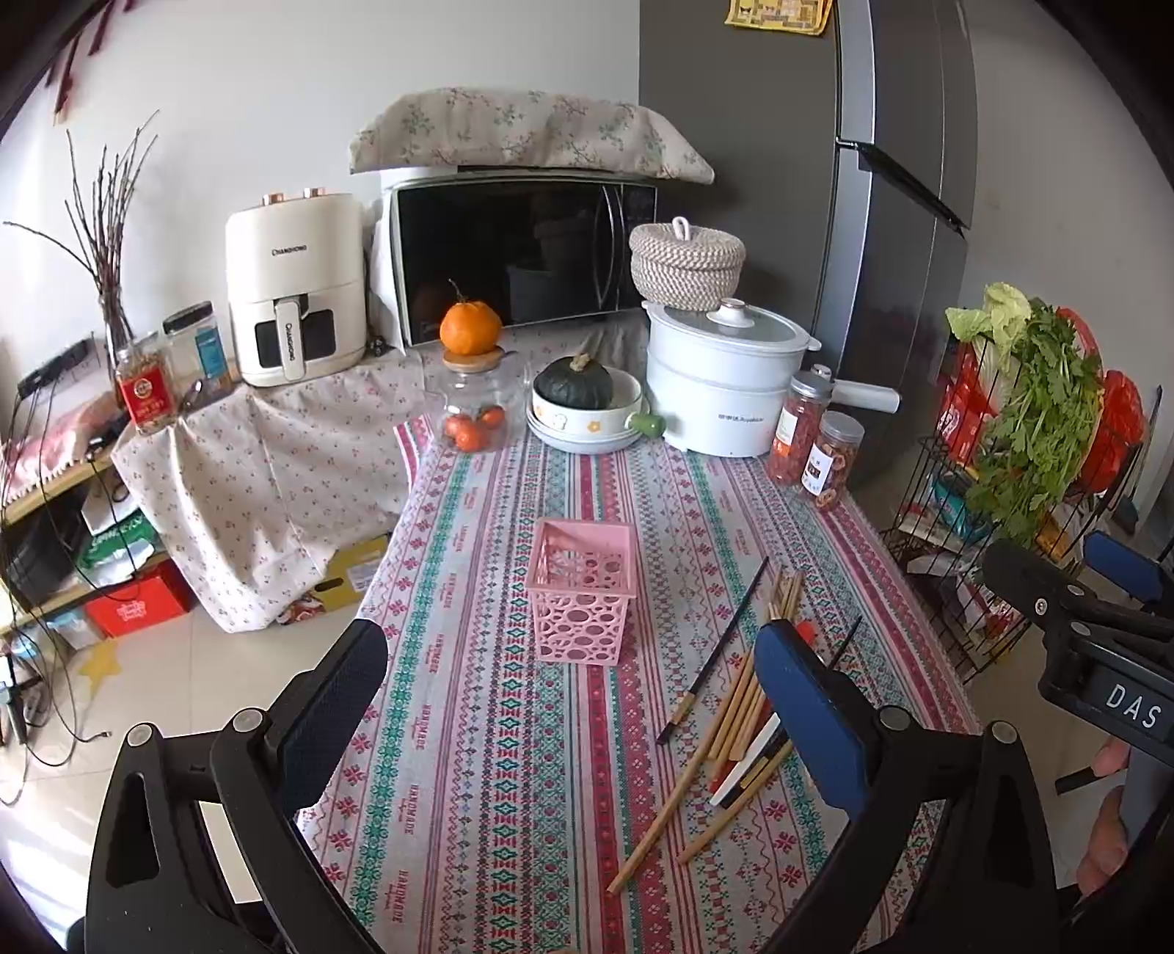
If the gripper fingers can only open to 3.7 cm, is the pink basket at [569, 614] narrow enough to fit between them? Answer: No
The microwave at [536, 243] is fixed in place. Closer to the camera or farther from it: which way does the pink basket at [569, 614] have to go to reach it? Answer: farther
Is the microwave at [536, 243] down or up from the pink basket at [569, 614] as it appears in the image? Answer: up
